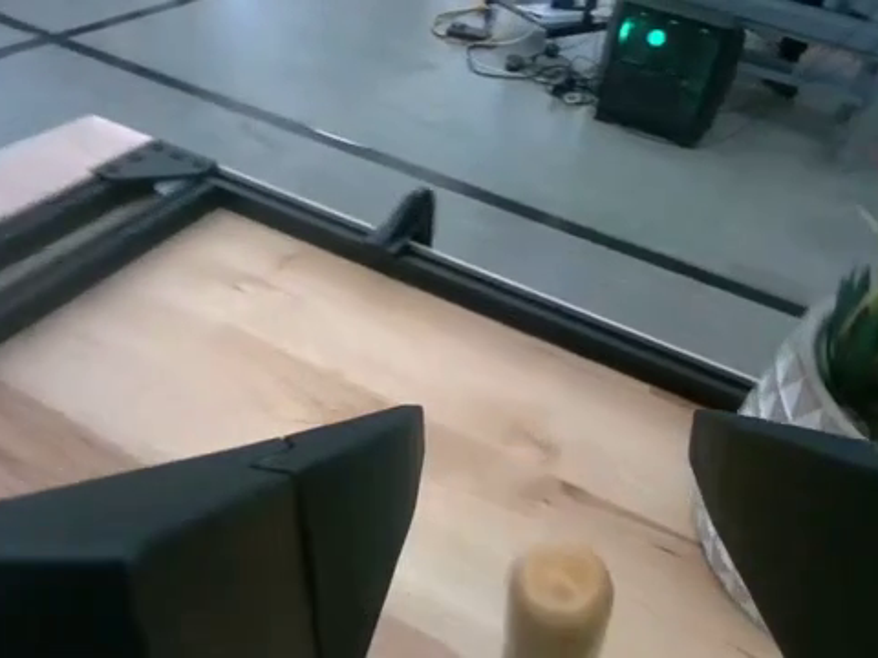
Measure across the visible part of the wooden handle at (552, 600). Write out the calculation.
Actual span ≈ 1.9 cm
Opposite edges: (507, 600), (613, 600)
Apparent span = 613 − 507 = 106 px
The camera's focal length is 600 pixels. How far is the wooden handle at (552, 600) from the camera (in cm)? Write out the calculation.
Depth = focal length × actual span / apparent span = 600 × 1.9 / 106 = 10.8 cm
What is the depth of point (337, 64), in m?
2.623
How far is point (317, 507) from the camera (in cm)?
6.0
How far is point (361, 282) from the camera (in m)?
0.417
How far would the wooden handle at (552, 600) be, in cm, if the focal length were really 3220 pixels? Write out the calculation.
Depth = focal length × actual span / apparent span = 3220 × 1.9 / 106 = 57.7 cm
